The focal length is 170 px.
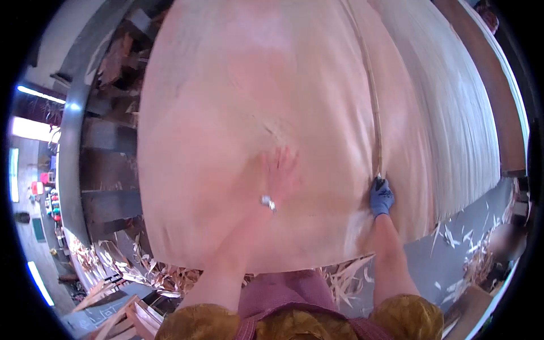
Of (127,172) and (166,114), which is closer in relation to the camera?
(166,114)

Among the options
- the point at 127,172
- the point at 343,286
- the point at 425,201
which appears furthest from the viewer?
the point at 127,172

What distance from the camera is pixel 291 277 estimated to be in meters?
0.60

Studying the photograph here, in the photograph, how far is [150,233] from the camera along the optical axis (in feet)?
2.02

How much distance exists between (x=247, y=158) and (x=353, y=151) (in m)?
0.35

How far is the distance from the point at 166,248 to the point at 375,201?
2.811ft

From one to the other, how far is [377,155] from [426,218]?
38.9cm

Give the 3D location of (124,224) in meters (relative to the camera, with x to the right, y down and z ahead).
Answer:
(-1.569, 0.642, 1.202)

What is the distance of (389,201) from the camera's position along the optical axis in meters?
0.52

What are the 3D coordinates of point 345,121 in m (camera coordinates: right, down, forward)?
(0.236, -0.140, 0.547)

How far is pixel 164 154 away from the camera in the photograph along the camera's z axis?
0.61m

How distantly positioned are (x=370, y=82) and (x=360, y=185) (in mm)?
401

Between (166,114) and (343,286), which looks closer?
(166,114)

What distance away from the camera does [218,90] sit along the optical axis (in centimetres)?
59.3

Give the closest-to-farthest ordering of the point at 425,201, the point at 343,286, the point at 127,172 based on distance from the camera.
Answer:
the point at 425,201
the point at 343,286
the point at 127,172

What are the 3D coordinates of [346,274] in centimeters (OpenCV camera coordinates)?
(53.8, 84.3, 103.6)

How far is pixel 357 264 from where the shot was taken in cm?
102.5

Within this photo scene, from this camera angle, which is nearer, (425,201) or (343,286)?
(425,201)

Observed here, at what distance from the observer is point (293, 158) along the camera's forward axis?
52.4cm

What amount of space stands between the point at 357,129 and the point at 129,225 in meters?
2.02

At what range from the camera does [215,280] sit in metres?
0.50

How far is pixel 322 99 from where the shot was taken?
1.773ft

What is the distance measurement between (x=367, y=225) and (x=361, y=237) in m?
0.05
